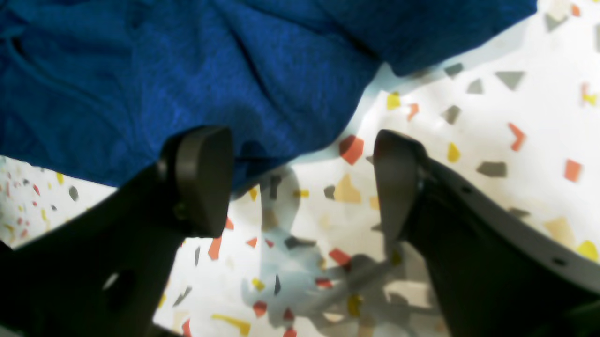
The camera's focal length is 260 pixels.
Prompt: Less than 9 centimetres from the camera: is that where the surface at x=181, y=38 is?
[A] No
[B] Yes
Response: A

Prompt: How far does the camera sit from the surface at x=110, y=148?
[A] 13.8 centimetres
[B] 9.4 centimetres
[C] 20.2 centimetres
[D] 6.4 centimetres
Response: C

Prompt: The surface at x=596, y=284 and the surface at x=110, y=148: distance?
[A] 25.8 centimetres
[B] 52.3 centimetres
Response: A

